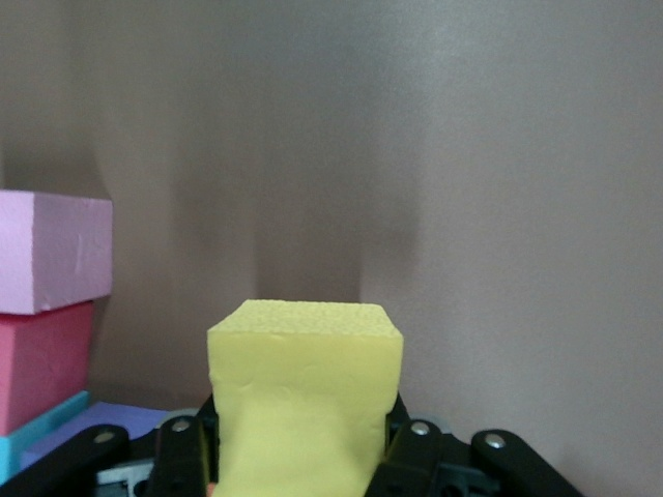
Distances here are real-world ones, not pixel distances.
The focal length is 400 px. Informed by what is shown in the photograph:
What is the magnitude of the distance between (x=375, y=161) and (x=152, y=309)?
0.548 feet

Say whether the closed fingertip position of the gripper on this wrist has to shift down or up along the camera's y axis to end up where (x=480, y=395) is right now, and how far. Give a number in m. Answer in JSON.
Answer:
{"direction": "down", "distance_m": 0.023}

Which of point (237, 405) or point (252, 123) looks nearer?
point (237, 405)

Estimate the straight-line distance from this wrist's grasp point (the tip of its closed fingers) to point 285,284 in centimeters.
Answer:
9.4

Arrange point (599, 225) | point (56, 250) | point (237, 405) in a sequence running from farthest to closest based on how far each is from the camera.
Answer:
point (599, 225) → point (56, 250) → point (237, 405)

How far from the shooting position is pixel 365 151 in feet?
0.774

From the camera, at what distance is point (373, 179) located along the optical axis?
0.776 ft

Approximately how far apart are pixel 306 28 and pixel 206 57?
0.062m

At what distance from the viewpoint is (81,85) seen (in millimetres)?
248

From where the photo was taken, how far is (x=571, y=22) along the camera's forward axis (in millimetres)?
221

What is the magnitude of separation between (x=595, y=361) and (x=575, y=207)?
9.1 centimetres

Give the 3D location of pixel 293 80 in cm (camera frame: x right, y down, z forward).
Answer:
(-2.4, -10.2, 23.7)

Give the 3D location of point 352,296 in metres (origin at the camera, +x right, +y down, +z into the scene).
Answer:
(0.011, 0.026, 0.242)

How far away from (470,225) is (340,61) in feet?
0.401

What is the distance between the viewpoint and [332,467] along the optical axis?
4.96 inches

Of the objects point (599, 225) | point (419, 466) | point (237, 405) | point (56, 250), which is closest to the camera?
point (419, 466)

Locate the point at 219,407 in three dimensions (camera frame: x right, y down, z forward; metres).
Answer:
(-0.036, 0.048, 0.123)

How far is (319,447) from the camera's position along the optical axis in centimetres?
12.5

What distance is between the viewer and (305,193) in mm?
241

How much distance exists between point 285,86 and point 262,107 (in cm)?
1.8

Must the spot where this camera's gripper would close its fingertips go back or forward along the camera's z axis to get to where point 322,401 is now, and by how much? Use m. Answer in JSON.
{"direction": "back", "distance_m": 0.040}

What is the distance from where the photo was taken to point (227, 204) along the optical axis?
24.5 cm

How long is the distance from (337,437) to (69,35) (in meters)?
0.281

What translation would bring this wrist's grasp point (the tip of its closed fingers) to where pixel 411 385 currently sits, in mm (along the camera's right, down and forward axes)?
(57, 18, 79)

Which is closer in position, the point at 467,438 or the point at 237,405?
the point at 237,405

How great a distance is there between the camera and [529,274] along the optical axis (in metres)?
0.233
